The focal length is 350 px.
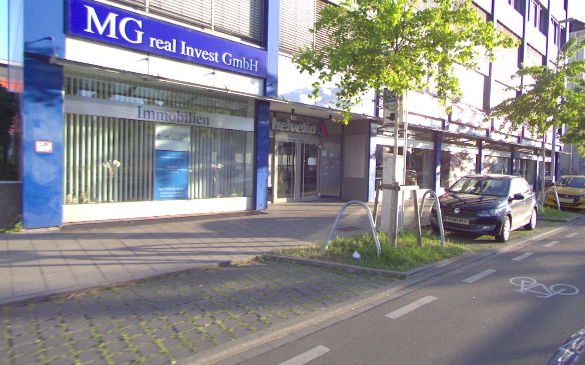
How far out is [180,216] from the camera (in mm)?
8375

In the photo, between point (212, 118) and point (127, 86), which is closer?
point (127, 86)

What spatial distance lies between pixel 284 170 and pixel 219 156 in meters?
7.83

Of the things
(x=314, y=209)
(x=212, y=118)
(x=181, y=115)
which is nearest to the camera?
(x=181, y=115)

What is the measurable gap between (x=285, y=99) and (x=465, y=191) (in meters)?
4.99

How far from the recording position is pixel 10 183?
6344mm

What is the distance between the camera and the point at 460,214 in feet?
25.8

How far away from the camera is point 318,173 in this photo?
13.3 metres

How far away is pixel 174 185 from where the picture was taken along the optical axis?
863cm

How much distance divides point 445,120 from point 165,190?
42.8ft

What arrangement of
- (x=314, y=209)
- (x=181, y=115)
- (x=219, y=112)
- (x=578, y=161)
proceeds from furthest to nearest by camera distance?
(x=578, y=161), (x=314, y=209), (x=219, y=112), (x=181, y=115)

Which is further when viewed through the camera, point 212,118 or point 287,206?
point 287,206

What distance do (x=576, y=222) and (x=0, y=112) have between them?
53.4 ft

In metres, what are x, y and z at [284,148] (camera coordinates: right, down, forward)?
(-0.40, -1.62, 17.39)

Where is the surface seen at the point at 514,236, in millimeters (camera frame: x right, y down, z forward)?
(5171, 1208, 8264)

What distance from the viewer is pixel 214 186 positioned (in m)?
9.81

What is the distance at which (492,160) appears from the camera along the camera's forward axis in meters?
21.0

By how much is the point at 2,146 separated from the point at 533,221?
1341 cm

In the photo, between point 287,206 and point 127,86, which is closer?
point 127,86

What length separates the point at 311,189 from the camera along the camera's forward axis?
15.9m

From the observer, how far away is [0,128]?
8.02m

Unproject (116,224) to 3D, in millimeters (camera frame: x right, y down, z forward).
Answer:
(-3520, 817, 6976)

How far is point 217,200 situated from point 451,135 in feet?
48.8
